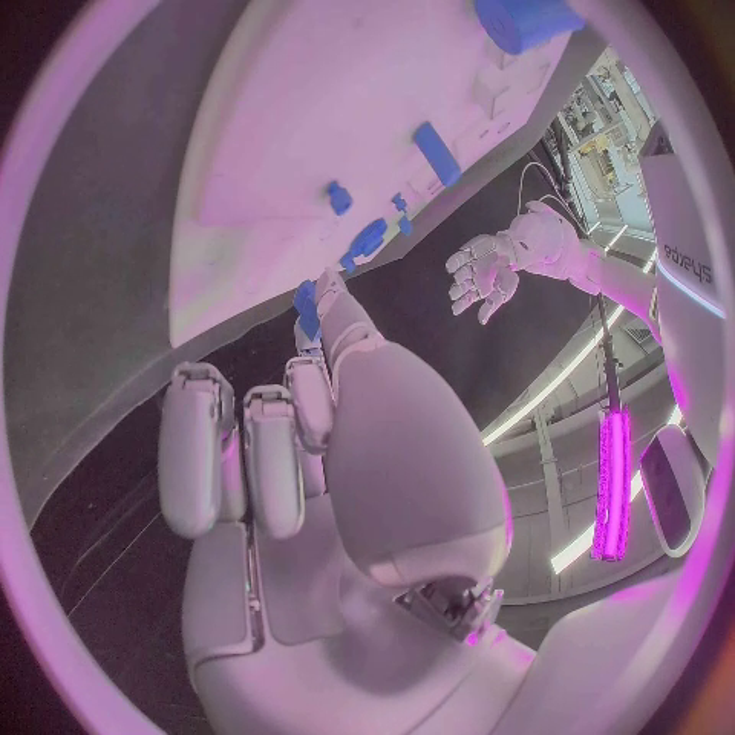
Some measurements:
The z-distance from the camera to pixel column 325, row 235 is 0.191 m.
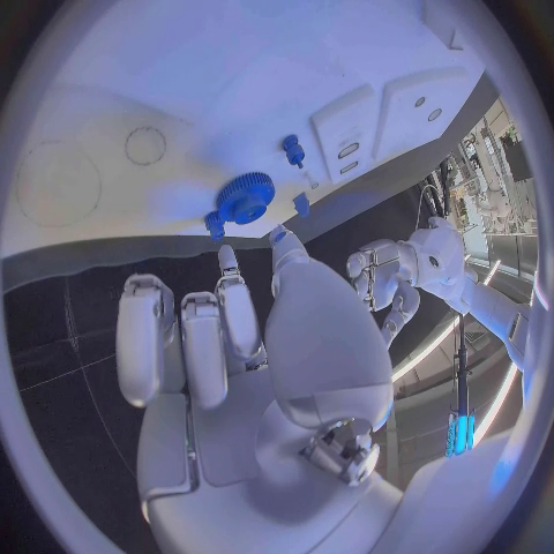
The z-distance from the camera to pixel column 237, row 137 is 0.086 m.
